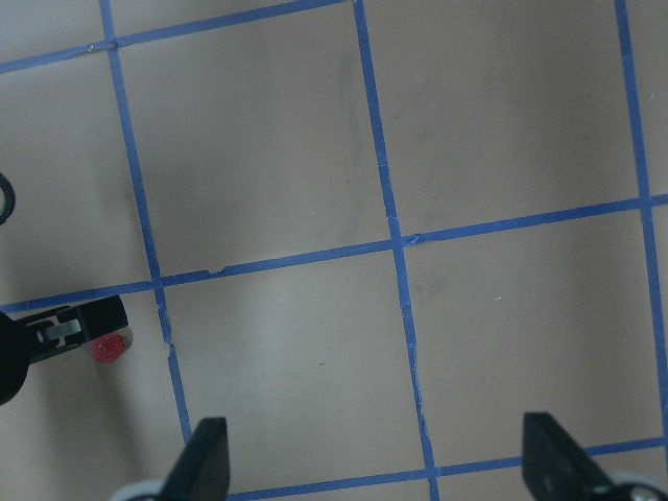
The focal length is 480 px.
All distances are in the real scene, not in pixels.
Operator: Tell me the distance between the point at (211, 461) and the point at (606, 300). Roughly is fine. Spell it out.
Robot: forty-five centimetres
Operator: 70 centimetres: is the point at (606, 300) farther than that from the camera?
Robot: no
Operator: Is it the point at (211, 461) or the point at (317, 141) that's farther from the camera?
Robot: the point at (317, 141)
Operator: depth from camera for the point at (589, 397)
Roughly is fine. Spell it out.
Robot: forty-seven centimetres
